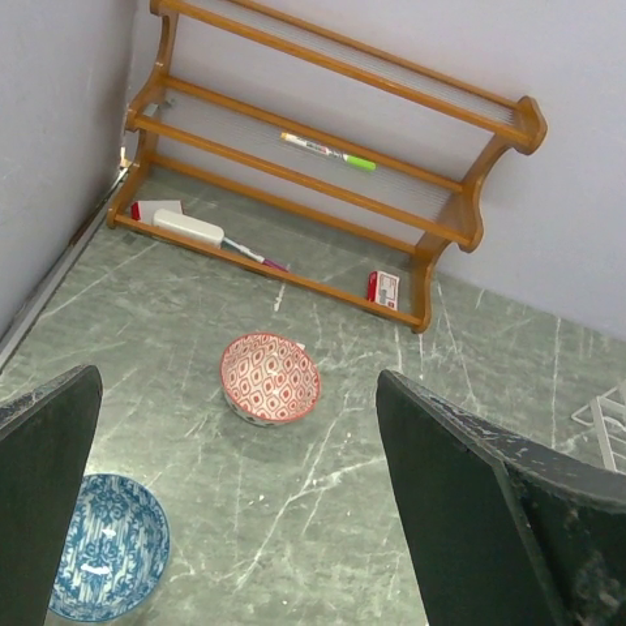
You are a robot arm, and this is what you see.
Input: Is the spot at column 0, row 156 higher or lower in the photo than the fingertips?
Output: The spot at column 0, row 156 is higher in the photo.
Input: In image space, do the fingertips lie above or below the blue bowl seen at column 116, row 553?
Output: In the camera image, the fingertips are above the blue bowl seen at column 116, row 553.
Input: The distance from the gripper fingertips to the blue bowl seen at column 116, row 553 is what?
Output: Estimated at 38.9cm.
